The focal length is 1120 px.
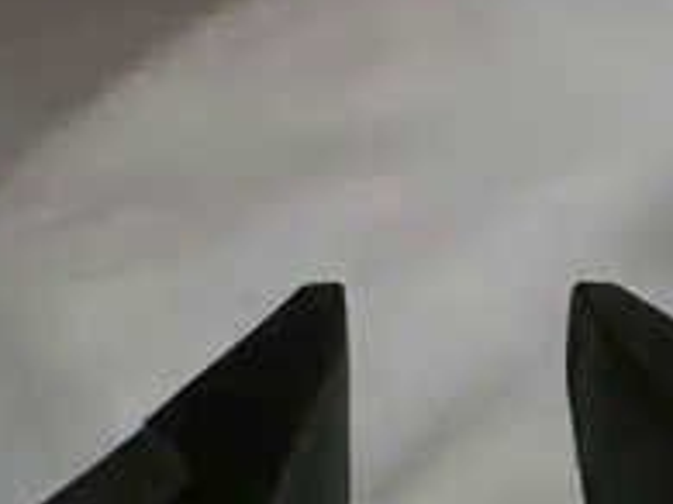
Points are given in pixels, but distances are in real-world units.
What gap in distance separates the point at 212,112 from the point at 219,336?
0.06m

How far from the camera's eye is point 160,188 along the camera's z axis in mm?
260

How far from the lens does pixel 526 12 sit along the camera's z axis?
0.28 metres

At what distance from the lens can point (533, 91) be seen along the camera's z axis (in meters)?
0.28

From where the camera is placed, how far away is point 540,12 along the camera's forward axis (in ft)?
0.93

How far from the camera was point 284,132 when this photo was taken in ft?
0.88

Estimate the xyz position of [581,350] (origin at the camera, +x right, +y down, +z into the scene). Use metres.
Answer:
(0.022, 0.009, 0.102)

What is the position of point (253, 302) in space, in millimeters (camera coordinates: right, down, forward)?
(-18, 11, 252)

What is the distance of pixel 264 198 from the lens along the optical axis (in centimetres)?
26.1

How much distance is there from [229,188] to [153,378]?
0.05 metres

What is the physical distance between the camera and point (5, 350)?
0.24 metres

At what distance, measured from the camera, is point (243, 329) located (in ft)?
0.82

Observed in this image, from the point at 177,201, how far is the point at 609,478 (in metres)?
0.18

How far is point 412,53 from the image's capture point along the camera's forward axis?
0.28 meters

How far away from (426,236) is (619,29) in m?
0.08

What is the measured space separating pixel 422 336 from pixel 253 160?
0.188 feet

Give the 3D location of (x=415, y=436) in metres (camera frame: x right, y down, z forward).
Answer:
(0.017, 0.039, 0.245)
